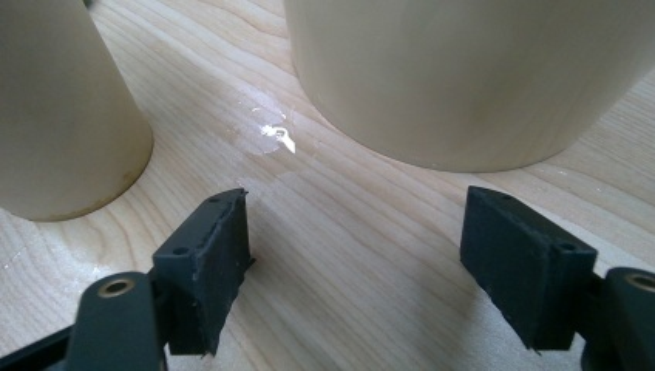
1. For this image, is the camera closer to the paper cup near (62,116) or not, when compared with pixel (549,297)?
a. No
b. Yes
a
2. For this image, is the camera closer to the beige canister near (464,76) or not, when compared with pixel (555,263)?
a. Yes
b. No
b
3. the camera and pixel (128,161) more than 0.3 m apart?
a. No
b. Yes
a
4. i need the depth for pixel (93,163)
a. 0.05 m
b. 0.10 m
b
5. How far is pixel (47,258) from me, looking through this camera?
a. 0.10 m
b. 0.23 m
a
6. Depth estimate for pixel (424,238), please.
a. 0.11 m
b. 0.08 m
a
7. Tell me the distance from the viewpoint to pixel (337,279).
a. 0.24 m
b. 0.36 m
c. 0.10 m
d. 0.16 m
c
